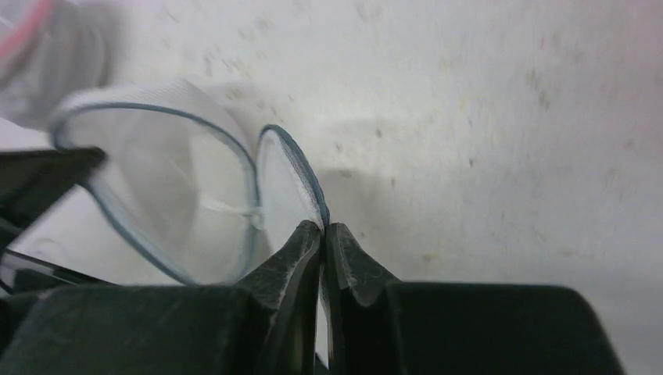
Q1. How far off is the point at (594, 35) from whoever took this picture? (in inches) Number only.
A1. 9.2

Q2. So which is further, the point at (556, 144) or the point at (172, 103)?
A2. point at (172, 103)

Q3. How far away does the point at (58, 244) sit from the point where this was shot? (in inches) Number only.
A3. 17.5

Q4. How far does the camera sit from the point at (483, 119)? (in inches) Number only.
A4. 10.2

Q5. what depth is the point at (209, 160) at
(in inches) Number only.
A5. 11.8

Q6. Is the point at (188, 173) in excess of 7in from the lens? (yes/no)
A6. yes

